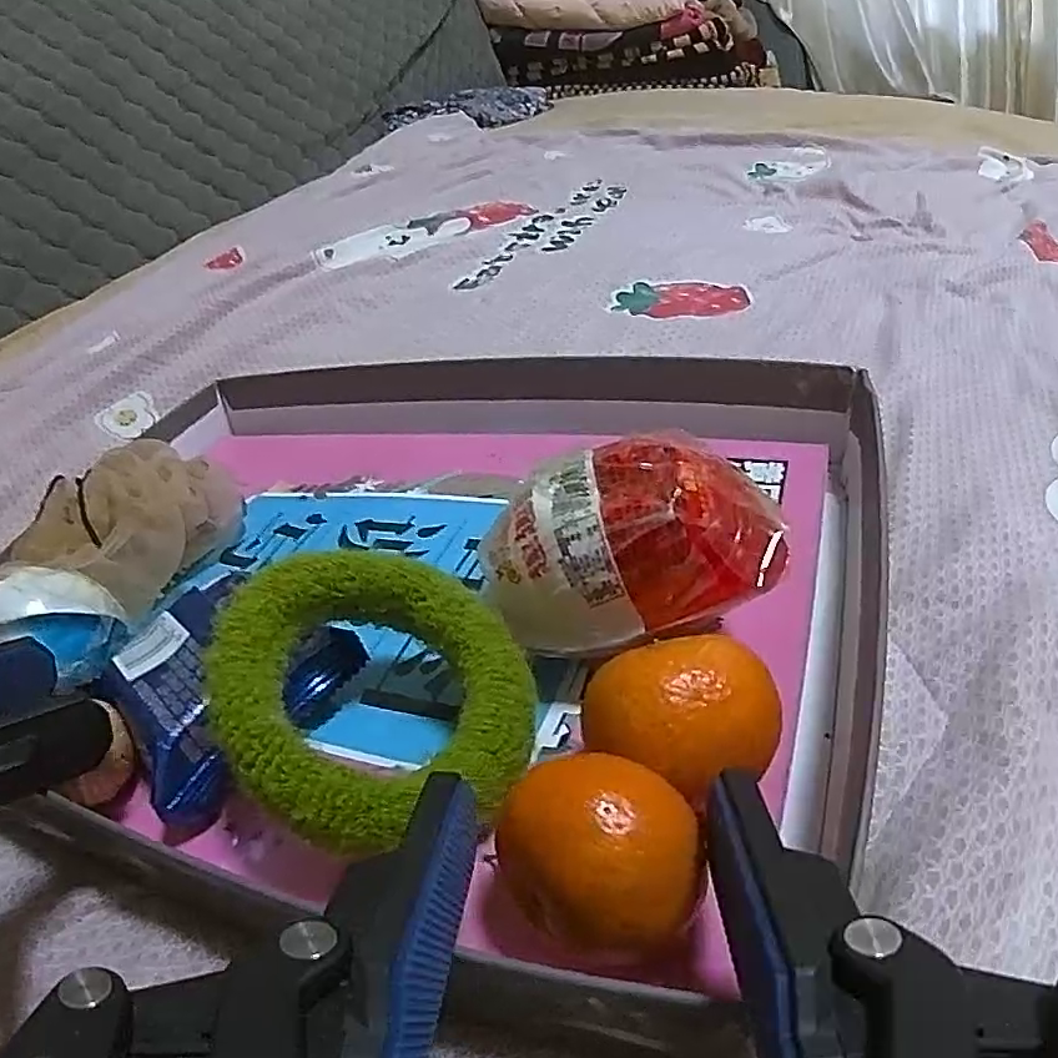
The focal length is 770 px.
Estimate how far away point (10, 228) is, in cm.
60.1
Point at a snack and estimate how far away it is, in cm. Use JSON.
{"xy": [620, 542], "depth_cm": 16.4}
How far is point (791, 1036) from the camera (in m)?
0.07
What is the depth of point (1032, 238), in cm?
43.9
